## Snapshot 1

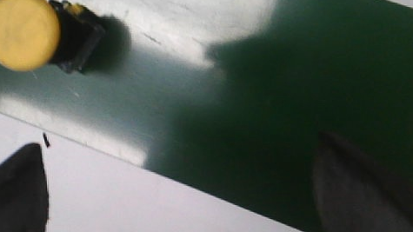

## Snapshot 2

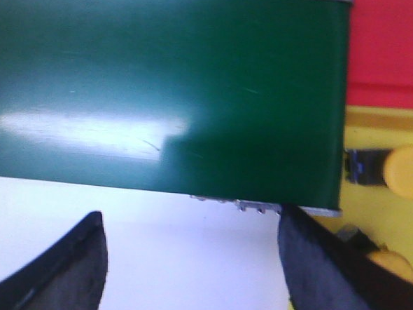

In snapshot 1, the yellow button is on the left.
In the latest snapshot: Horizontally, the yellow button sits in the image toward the right.
